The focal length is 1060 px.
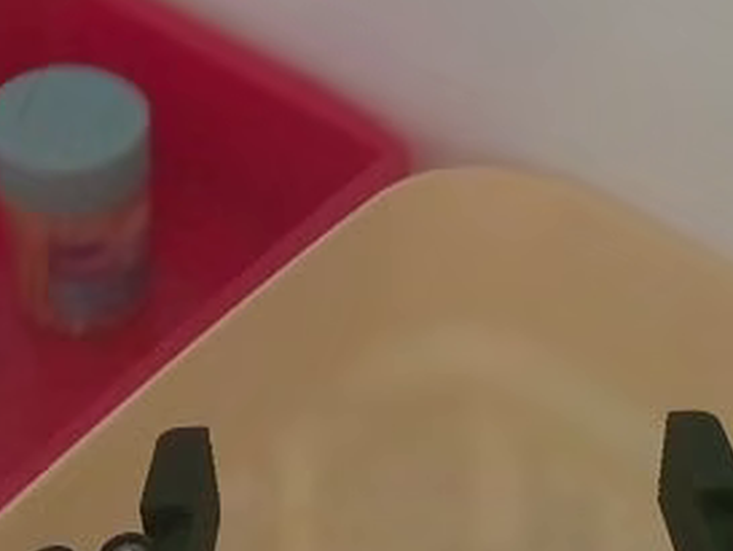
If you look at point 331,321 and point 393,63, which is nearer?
point 331,321

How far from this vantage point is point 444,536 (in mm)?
329

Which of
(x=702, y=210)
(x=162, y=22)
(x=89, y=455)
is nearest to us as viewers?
(x=89, y=455)

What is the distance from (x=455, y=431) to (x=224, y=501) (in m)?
0.081

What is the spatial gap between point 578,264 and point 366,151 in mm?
79

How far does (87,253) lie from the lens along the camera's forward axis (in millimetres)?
331

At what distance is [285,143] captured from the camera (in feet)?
1.222

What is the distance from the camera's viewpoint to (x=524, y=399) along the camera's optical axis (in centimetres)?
36.5

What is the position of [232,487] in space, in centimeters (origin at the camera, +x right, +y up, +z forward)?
(-4.1, -6.5, 32.4)

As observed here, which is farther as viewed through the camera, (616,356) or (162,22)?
(162,22)

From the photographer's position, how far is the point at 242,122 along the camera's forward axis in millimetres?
380

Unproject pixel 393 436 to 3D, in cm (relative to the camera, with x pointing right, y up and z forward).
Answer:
(0.9, -5.3, 35.0)

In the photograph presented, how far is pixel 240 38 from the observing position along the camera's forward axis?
40.6 centimetres

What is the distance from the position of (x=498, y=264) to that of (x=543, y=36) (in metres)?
0.077

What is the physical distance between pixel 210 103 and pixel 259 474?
0.451ft

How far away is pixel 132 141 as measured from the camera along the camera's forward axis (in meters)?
0.315

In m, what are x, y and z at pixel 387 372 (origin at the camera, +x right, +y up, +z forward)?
(0.008, -0.033, 0.363)

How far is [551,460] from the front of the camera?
351mm

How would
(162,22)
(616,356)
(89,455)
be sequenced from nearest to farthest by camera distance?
(89,455) < (616,356) < (162,22)

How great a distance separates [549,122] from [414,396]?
102mm

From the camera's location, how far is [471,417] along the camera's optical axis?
358 mm

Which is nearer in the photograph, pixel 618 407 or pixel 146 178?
pixel 146 178

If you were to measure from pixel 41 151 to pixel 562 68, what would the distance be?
160 millimetres
